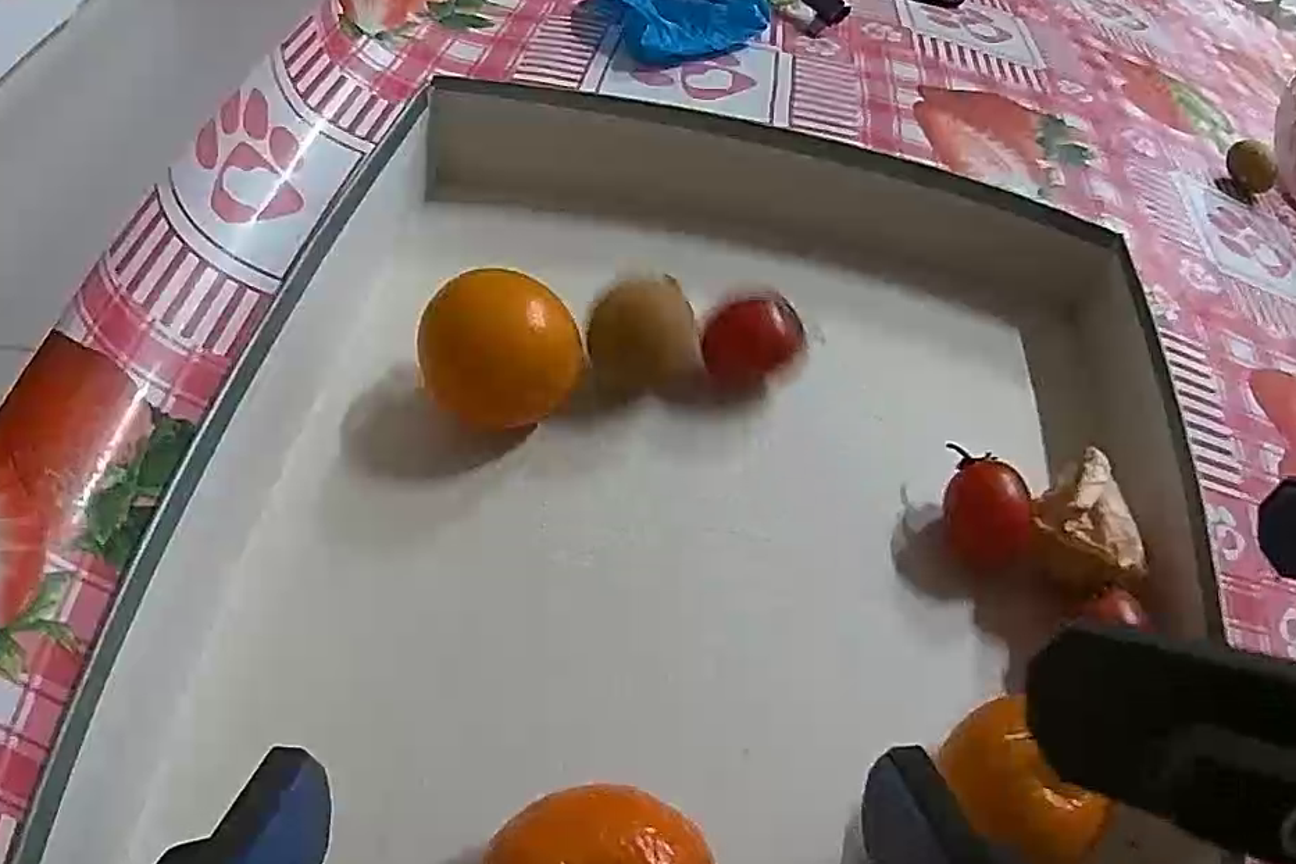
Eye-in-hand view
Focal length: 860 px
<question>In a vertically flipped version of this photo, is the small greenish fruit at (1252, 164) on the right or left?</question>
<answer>right</answer>
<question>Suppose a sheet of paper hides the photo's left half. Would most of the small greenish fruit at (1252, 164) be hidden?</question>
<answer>no</answer>
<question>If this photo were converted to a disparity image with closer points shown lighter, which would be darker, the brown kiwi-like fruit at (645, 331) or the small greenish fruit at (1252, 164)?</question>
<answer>the small greenish fruit</answer>
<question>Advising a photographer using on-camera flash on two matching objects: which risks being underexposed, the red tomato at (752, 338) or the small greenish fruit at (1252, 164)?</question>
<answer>the small greenish fruit</answer>
